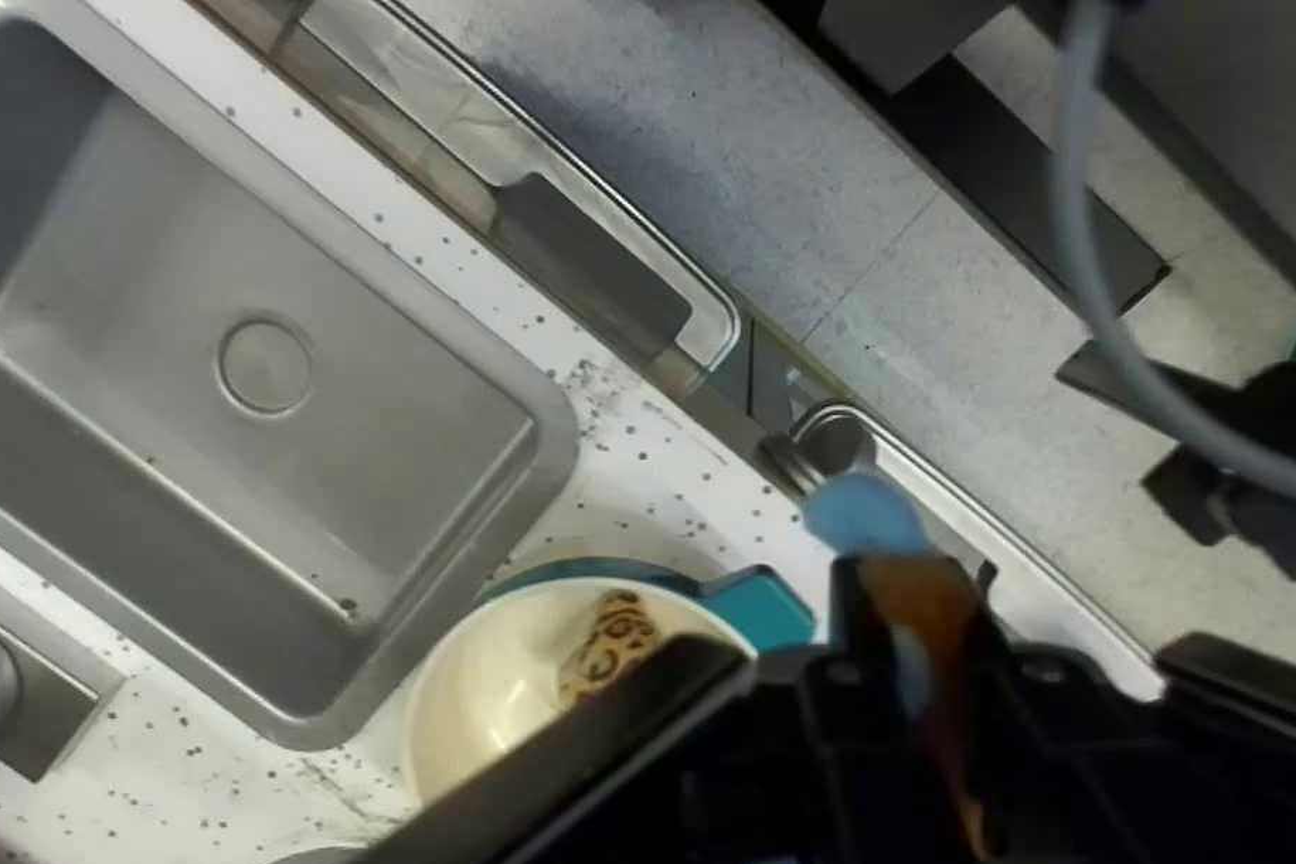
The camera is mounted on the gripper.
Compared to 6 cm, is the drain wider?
Nope.
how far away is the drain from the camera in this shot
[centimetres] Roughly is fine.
44 cm.
